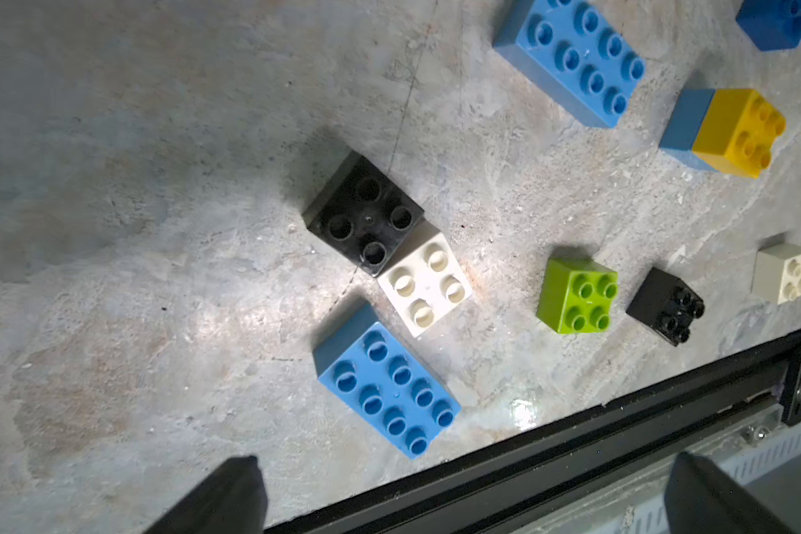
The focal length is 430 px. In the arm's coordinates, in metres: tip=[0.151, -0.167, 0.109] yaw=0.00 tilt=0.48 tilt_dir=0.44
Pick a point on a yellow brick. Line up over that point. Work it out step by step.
Yellow brick: at (744, 124)
Going straight down, the gripper lands at: (366, 303)
Offset right in the image: about 0.174 m
Offset up in the image: about 0.067 m
Image right, in the arm's axes = (cos(yaw), sin(yaw)) = (cos(0.00), sin(0.00)) = (1.000, 0.000)
Image up, in the arm's axes = (-sin(yaw), cos(yaw)) = (0.000, 1.000)
Move = offset right * image right + offset up * image up = 0.174 * (1.000, 0.000) + 0.067 * (0.000, 1.000) = (0.174, 0.067) m
Goal = tip + move = (0.151, -0.167) + (0.174, 0.067) = (0.325, -0.100) m
Length of the move = sqrt(0.174^2 + 0.067^2) = 0.186 m
Already lined up (within 0.02 m)? 0.186 >= 0.02, so no
